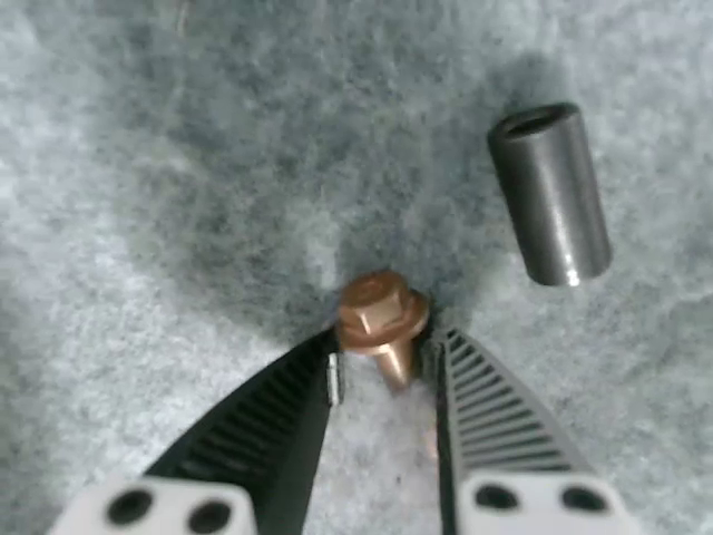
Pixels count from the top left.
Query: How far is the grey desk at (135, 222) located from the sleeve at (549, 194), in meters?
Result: 0.08 meters
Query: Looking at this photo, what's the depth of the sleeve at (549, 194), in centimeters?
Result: 10 centimeters
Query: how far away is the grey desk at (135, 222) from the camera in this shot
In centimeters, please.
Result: 10 centimeters
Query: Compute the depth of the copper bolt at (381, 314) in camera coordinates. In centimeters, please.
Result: 11 centimeters
